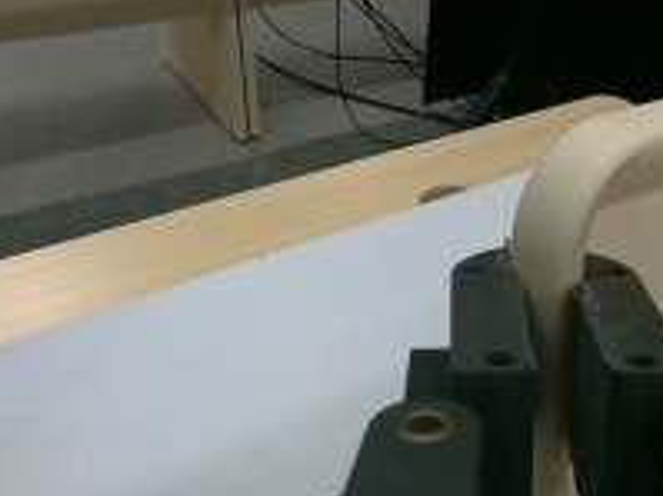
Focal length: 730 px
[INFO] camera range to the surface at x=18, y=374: 369mm
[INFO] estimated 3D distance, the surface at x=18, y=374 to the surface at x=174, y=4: 1411mm
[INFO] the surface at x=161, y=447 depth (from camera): 331mm
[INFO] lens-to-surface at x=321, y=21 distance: 2424mm
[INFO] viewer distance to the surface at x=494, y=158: 562mm
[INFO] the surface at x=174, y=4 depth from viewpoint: 1644mm
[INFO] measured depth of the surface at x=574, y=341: 93mm
